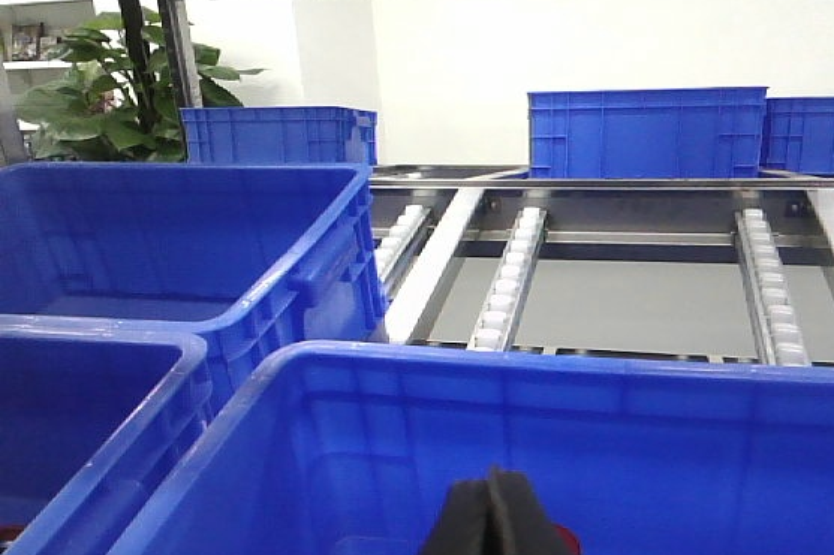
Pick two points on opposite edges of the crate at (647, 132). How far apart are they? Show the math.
Physical size: about 37.5 cm
Opposite edges: (530, 133), (761, 133)
Size in the image = 761 - 530 = 231 px
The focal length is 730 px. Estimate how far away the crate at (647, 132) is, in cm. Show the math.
Depth = focal length * physical size / size in the image = 730 * 37.5 / 231 = 118.5 cm
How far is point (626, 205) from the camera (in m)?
0.978
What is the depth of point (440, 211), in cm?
102.2
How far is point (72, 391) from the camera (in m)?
0.493
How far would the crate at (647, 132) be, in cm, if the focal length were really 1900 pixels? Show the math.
Depth = focal length * physical size / size in the image = 1900 * 37.5 / 231 = 308.4 cm
